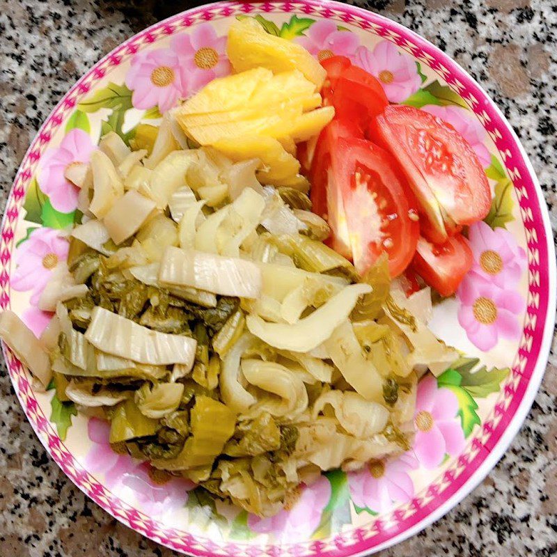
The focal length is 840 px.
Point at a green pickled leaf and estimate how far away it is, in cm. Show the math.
Pixel: (378, 292)
Opposite edges: (361, 320), (386, 254)
Size in pixels = √((386 - 361)² + (320 - 254)²) = 71 px
True size ≈ 2.7 cm
Distance from the camera = focal length · true size / size in pixels = 840 · 2.7 / 71 = 31.9 cm
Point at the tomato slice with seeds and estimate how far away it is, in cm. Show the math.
Pixel: (373, 204)
Opposite edges: (345, 137), (398, 273)
Size in pixels = √((398 - 345)² + (273 - 137)²) = 146 px
True size ≈ 5.7 cm
Distance from the camera = focal length · true size / size in pixels = 840 · 5.7 / 146 = 32.8 cm
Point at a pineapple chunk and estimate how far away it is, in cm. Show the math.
Pixel: (250, 106)
Opposite edges: (176, 119), (319, 95)
Size in pixels = √((319 - 176)² + (119 - 95)²) = 145 px
True size ≈ 5.5 cm
Distance from the camera = focal length · true size / size in pixels = 840 · 5.5 / 145 = 31.9 cm
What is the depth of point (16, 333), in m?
0.321
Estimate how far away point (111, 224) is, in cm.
32.0
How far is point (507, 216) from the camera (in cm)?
32.2
